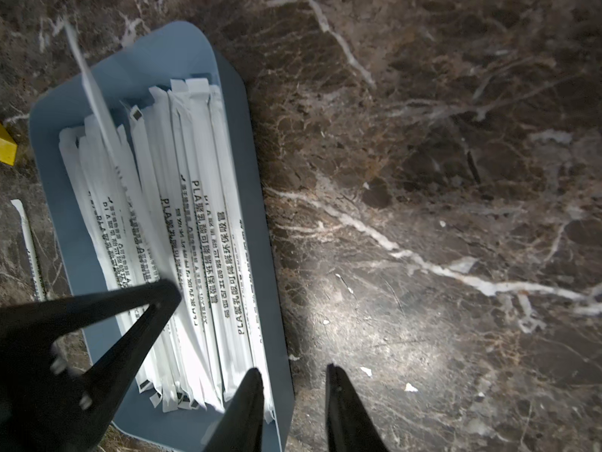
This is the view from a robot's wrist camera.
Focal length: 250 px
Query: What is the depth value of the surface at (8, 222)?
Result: Approximately 31.1 cm
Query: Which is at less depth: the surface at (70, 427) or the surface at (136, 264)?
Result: The surface at (70, 427)
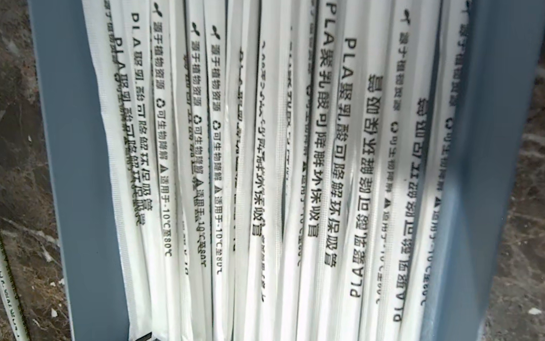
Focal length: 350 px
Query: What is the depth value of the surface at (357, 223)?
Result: Approximately 15.3 cm
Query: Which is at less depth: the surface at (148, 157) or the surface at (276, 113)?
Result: The surface at (276, 113)
